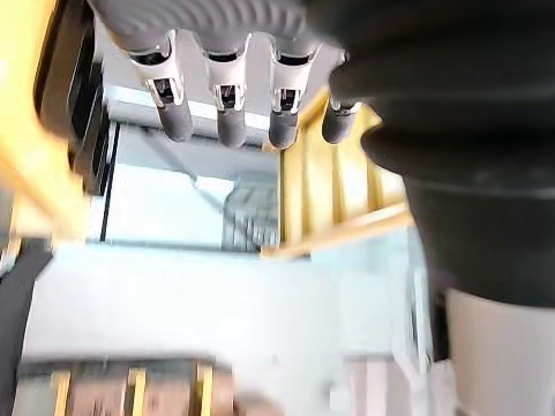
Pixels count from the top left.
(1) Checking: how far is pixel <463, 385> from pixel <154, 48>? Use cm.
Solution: 12.3
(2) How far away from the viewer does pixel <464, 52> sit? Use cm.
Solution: 5.0
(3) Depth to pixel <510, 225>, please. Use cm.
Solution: 5.4
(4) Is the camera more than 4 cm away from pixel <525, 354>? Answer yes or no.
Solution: Yes
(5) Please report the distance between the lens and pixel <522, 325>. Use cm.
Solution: 5.6
